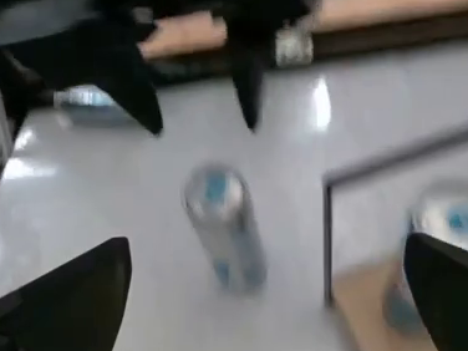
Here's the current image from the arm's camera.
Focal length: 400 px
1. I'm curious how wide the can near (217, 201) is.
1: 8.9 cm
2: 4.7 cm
2: 4.7 cm
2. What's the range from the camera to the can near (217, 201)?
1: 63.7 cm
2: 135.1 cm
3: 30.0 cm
3: 30.0 cm
